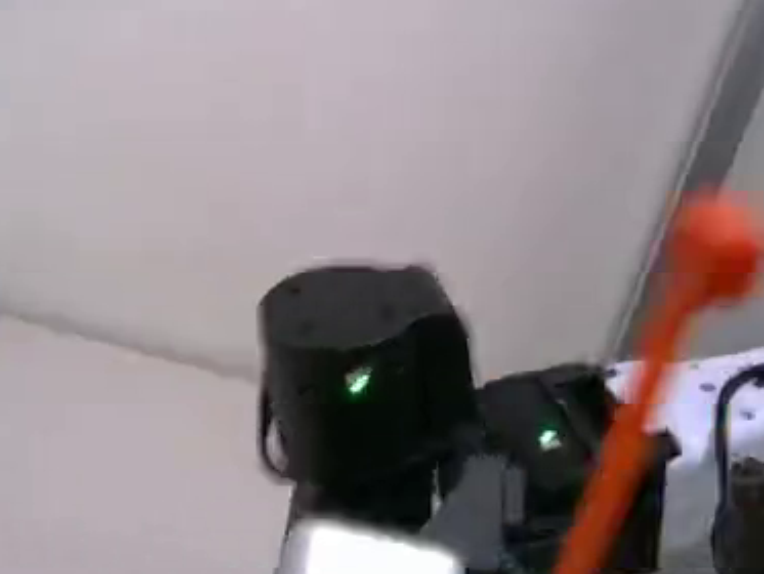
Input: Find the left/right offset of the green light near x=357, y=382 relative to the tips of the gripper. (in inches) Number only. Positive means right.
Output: 0.4
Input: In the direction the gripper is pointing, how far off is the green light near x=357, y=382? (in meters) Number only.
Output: 0.142
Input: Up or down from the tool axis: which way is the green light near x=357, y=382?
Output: down
